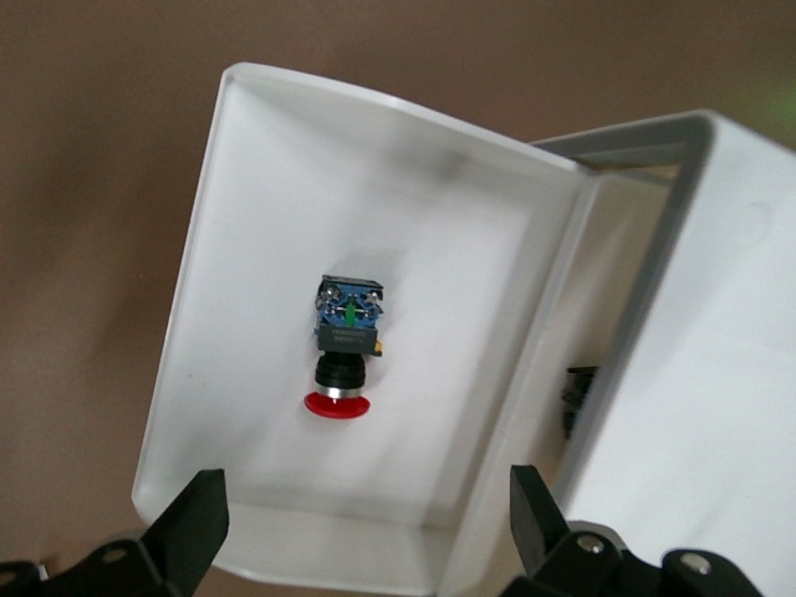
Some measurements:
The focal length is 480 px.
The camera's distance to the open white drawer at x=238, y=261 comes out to 267 millimeters.
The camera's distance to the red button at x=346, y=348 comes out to 273 millimeters.
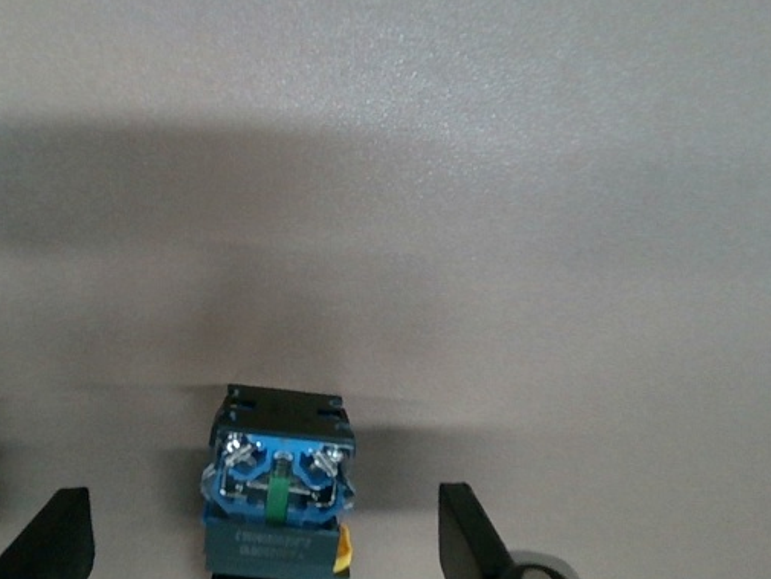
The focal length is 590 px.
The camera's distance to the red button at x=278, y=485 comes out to 141 millimeters.
